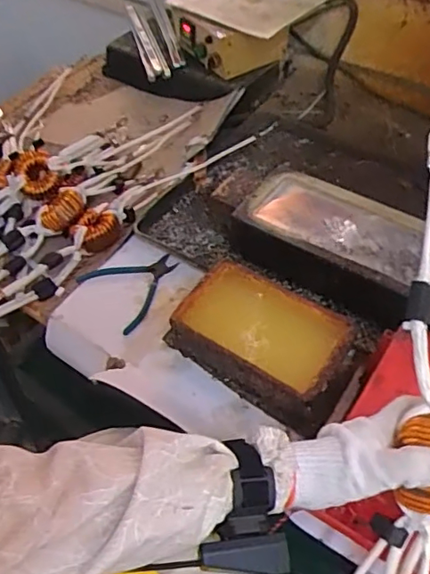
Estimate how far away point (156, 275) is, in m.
0.806
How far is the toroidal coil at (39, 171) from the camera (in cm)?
90.5
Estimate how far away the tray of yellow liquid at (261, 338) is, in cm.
70.9
